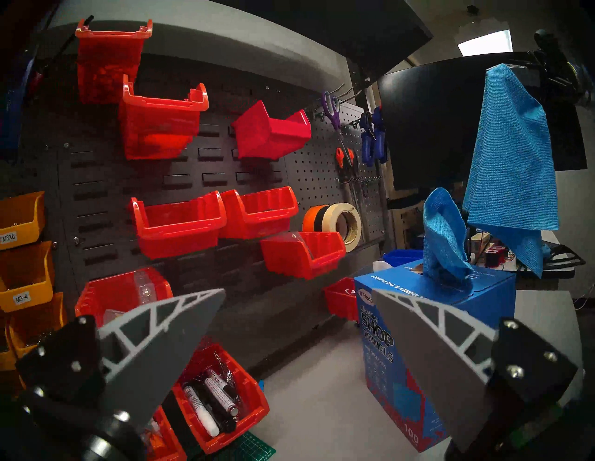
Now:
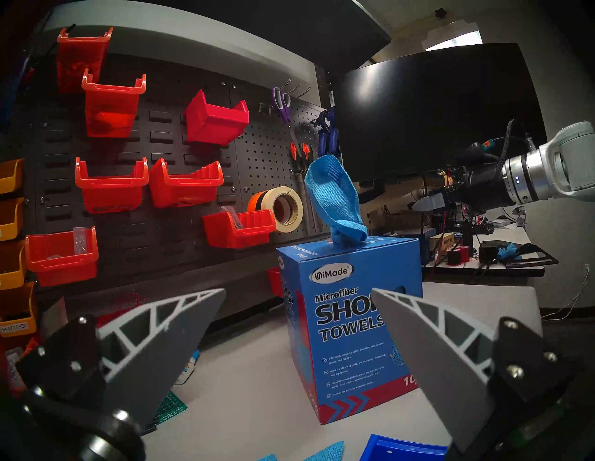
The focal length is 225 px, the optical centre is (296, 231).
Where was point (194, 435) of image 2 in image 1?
out of view
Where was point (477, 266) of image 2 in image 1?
[515, 268]
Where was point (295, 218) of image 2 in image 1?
[354, 236]
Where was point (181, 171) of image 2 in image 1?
hidden
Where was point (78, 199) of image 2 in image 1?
[123, 235]
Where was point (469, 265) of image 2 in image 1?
[506, 266]
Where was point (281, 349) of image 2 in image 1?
[348, 375]
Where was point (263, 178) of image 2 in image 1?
[312, 190]
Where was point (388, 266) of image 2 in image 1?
[495, 307]
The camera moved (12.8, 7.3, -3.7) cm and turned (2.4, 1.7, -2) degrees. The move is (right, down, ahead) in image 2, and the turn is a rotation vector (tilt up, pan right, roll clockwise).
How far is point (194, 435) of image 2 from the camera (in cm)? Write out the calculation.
In image 1: out of view, so can't triangulate
Depth by eye ≈ 27.0 cm
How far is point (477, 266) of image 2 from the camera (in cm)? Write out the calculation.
In image 1: (515, 268)
Lens distortion: too large to triangulate
Depth by eye ≈ 82.9 cm
